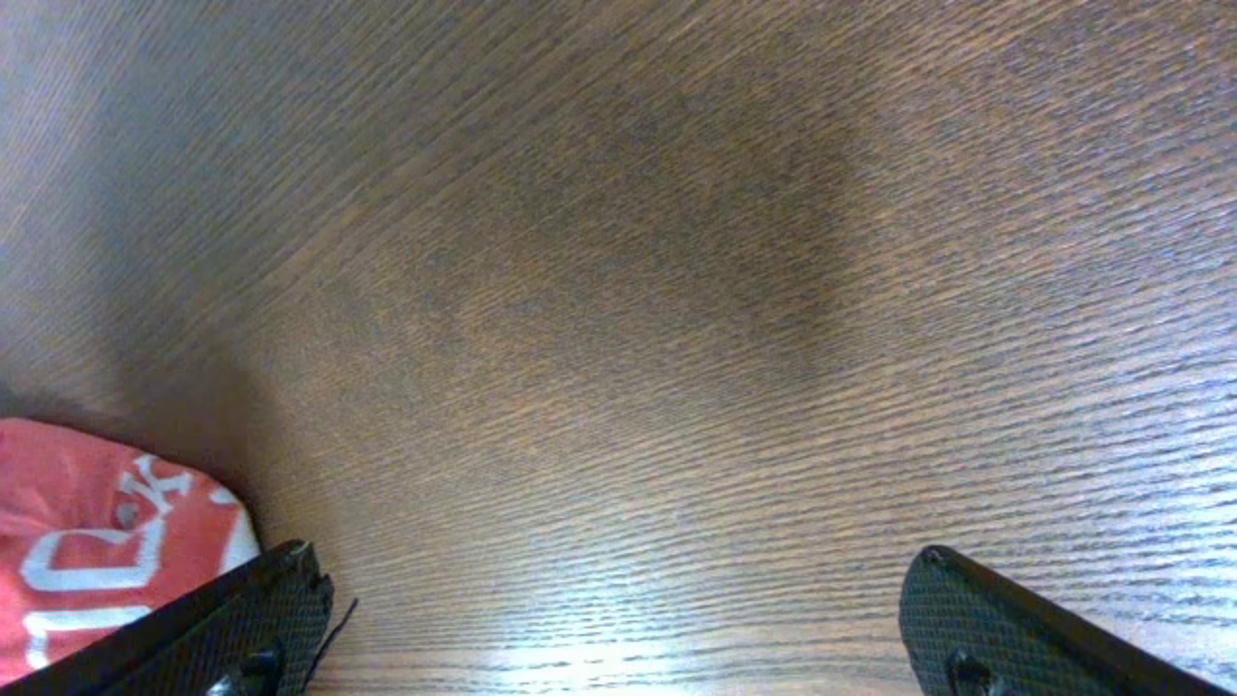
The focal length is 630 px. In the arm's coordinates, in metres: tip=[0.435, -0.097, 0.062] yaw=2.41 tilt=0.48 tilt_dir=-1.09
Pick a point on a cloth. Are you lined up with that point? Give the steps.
Cloth: at (126, 530)
Where the gripper would land: (736, 422)
Error right in the picture ~ -0.250 m
Error up in the picture ~ -0.086 m
Picture right, in the arm's axes = (cos(yaw), sin(yaw)) = (cos(2.41), sin(2.41)) = (-0.744, 0.668)
Picture up, in the arm's axes = (-sin(yaw), cos(yaw)) = (-0.668, -0.744)
Move = error right * picture right + error up * picture up = -0.250 * (-0.744, 0.668) + (-0.086) * (-0.668, -0.744) = (0.243, -0.103) m
Goal = tip + move = (0.435, -0.097) + (0.243, -0.103) = (0.678, -0.200) m
Length of the move = sqrt(0.243**2 + (-0.103)**2) = 0.264 m
Lined up (within 0.02 m)? 0.264 >= 0.02, so no
